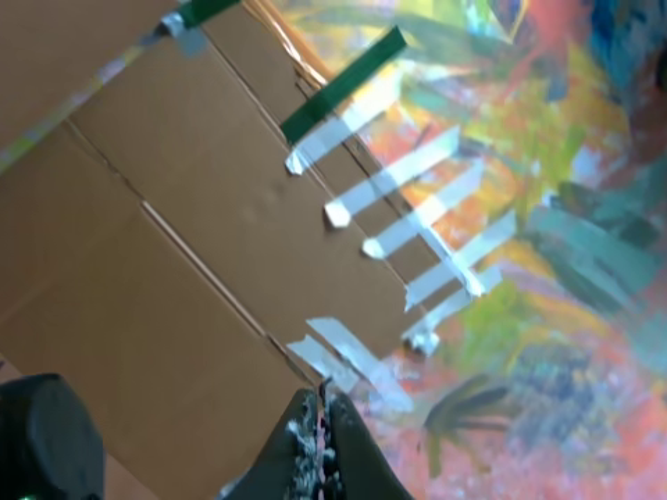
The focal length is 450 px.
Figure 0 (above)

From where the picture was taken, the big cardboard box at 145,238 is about 92 centimeters away.
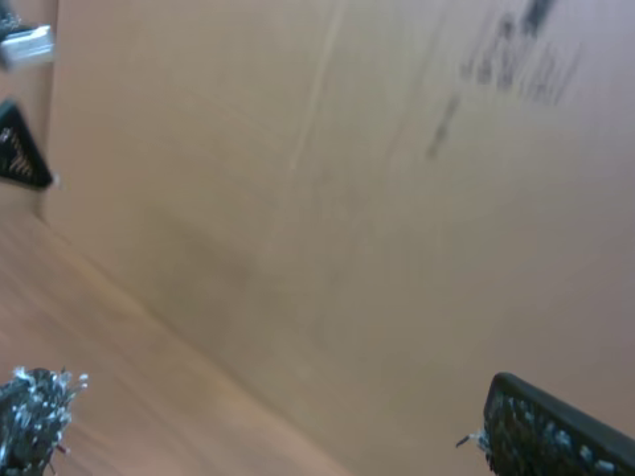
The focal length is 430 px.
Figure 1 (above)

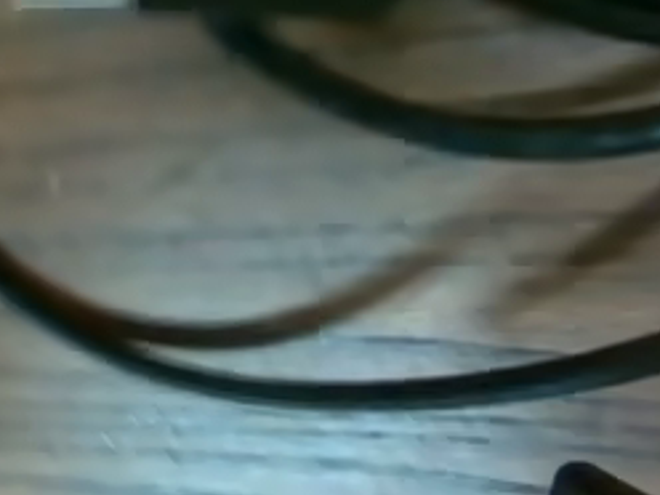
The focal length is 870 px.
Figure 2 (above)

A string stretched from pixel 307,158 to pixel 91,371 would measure 5 centimeters.
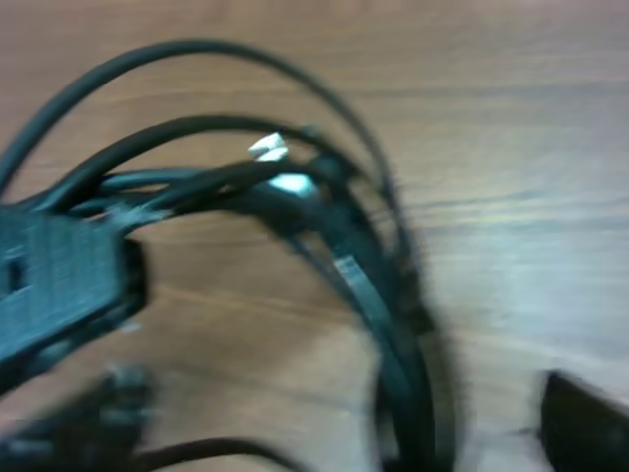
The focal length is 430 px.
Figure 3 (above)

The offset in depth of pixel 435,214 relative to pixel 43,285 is 28 centimeters.
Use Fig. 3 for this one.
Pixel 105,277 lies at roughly 8 centimeters from the camera.
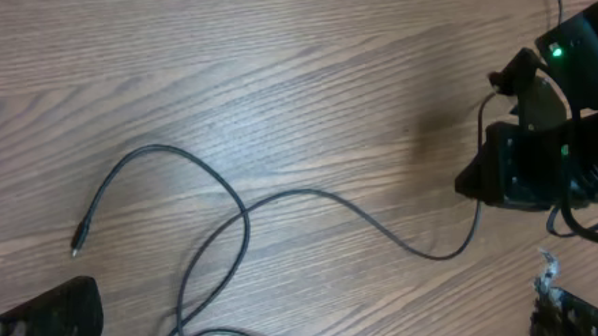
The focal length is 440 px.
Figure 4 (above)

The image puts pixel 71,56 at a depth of 42 centimeters.
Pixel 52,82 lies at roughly 41 centimeters from the camera.
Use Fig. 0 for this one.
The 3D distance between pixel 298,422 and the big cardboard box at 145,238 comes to 93 centimeters.
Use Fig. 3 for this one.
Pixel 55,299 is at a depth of 8 centimeters.
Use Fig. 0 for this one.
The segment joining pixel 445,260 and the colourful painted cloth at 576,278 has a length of 34 centimeters.
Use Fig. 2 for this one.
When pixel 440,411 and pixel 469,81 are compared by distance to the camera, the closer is pixel 469,81.
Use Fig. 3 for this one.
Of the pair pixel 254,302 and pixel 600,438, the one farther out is pixel 254,302.
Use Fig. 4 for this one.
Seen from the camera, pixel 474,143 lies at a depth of 52 centimeters.
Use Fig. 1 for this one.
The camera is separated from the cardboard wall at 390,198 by 59 centimeters.
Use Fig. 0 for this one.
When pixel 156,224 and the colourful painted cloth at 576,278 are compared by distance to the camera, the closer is pixel 156,224.
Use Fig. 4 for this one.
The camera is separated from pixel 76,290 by 9 centimeters.
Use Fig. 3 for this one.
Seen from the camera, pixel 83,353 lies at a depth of 46 centimeters.
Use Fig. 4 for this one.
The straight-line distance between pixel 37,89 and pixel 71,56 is 4 centimeters.
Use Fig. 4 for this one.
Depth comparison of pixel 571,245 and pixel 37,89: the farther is pixel 571,245.
